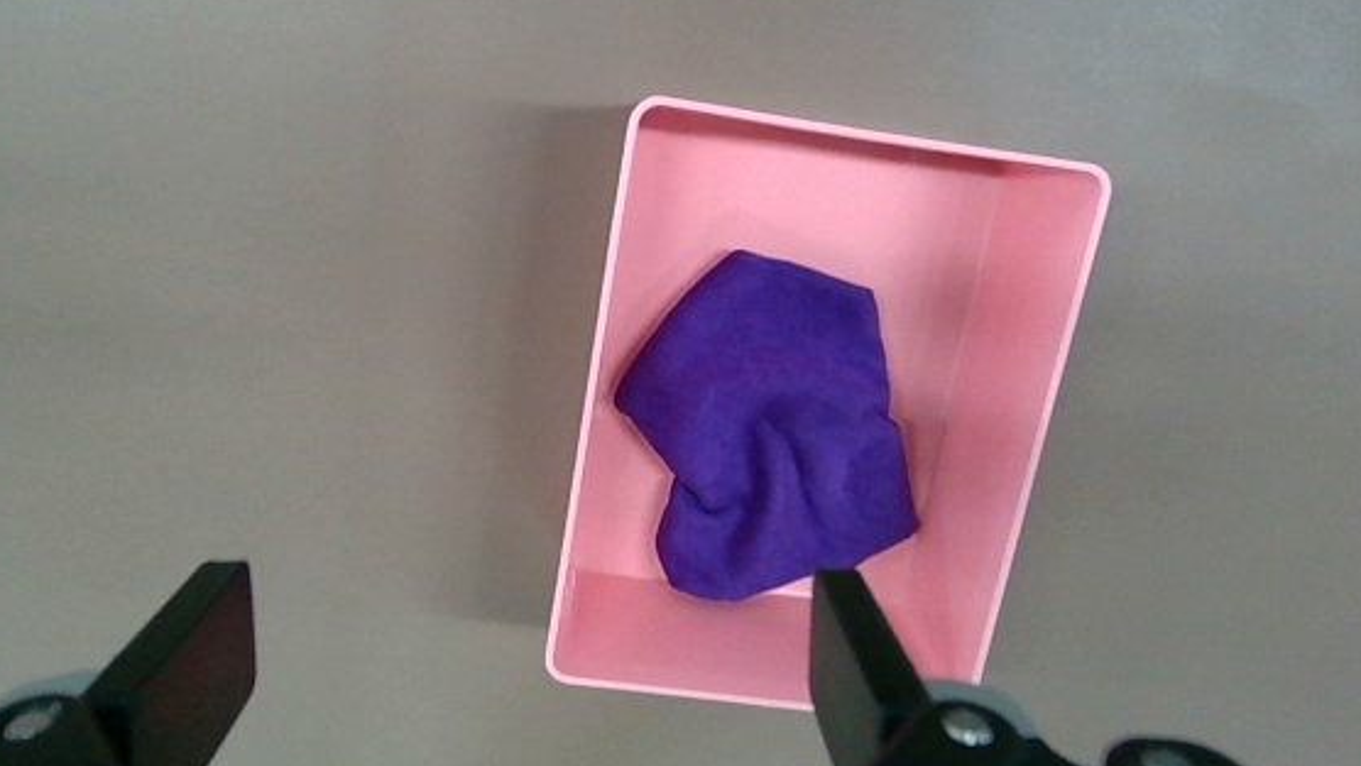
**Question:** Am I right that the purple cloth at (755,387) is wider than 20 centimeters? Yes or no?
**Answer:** No

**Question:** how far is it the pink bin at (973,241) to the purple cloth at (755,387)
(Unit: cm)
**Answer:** Approximately 16.0 centimeters

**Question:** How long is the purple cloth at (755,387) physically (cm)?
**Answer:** Approximately 20.4 centimeters

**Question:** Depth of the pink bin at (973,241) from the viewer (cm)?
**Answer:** Approximately 57.3 centimeters

